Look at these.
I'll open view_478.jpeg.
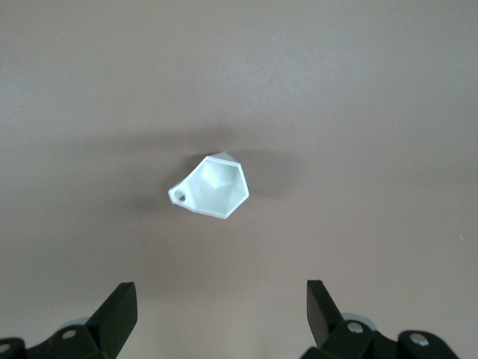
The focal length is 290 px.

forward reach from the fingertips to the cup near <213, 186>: 30.3 cm
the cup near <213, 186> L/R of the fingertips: left
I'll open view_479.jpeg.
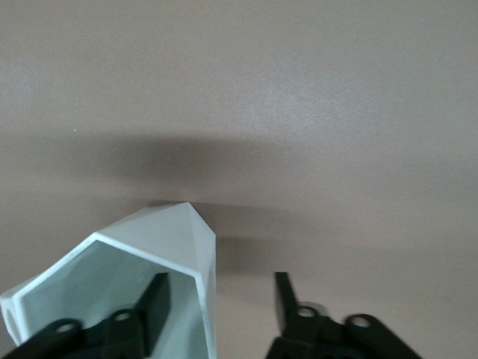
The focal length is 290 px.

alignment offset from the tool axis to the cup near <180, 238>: left by 2.2 cm, then up by 2.8 cm
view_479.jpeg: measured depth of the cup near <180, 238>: 15.8 cm
